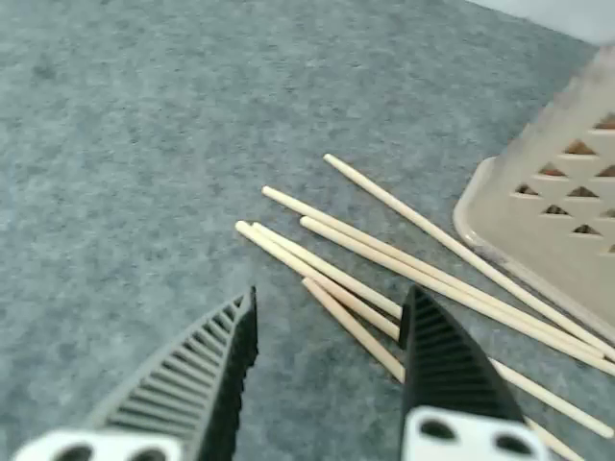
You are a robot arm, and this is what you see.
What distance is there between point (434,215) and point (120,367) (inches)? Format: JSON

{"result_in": 6.6}

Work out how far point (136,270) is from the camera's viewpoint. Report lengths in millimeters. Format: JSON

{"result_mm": 199}

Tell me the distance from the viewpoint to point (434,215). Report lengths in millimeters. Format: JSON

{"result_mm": 234}

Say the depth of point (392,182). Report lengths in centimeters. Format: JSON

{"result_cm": 24.2}

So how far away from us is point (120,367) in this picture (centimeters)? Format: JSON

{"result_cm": 18.1}

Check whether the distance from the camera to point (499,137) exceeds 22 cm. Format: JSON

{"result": true}

